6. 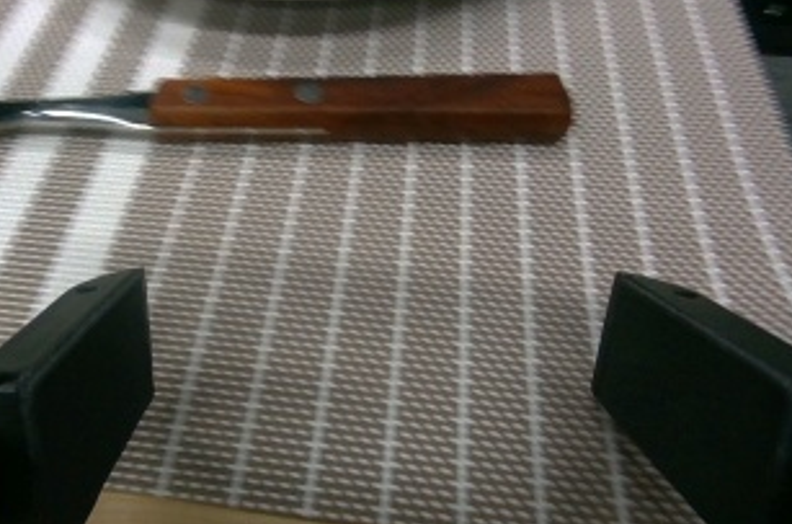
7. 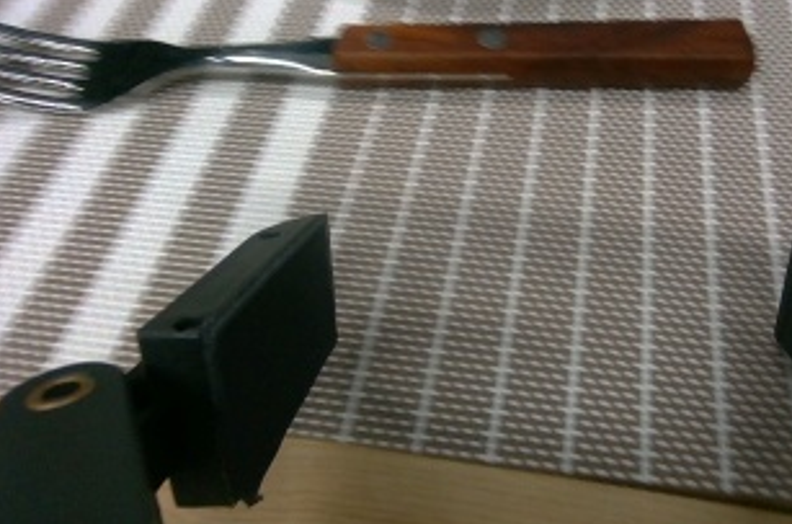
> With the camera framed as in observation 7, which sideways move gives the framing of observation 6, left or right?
Right
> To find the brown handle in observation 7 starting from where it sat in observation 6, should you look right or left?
Right
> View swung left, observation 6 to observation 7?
Yes
